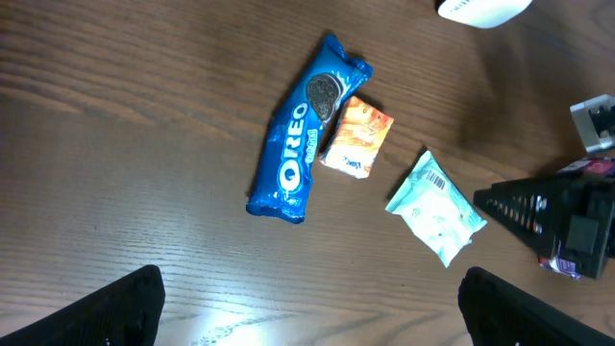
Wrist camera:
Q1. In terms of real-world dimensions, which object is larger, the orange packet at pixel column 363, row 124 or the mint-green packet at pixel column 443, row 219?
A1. the mint-green packet

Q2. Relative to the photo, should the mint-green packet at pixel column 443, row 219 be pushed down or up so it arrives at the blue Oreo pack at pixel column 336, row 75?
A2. up

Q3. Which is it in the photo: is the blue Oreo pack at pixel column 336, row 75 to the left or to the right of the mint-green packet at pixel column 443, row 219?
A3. left

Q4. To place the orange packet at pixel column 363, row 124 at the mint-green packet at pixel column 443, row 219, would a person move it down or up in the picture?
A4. down

